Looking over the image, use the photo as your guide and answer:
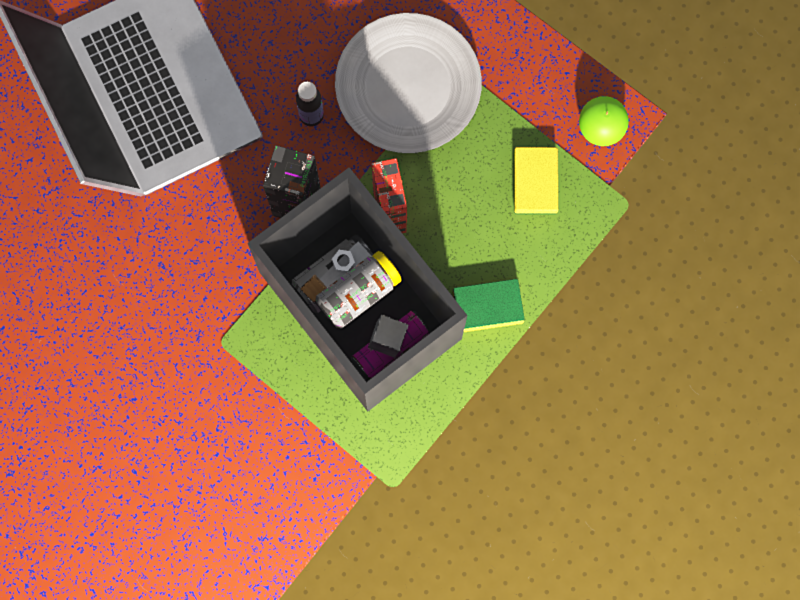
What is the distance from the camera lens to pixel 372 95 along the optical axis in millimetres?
2730

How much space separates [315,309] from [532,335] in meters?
1.03

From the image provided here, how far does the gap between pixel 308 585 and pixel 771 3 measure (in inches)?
67.45

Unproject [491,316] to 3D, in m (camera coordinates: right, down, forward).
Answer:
(0.153, 0.028, 2.631)

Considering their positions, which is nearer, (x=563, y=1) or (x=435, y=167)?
(x=435, y=167)

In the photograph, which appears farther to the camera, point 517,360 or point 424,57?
point 517,360

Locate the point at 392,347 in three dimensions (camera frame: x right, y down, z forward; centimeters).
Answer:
(-1.2, 7.6, 253.8)

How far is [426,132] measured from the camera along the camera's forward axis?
271.2cm

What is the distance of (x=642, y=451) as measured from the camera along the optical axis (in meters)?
3.49

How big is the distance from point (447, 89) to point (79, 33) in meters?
0.65

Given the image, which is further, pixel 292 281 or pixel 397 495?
pixel 397 495

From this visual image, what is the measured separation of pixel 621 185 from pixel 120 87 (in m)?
1.33

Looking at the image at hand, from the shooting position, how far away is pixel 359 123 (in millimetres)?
2705

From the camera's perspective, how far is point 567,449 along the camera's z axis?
11.445ft

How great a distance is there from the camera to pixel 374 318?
2.66m

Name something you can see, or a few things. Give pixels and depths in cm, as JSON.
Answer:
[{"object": "block", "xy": [313, 287], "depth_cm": 251.1}]

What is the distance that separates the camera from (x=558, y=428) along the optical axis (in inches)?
137.69

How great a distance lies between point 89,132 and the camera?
8.567ft
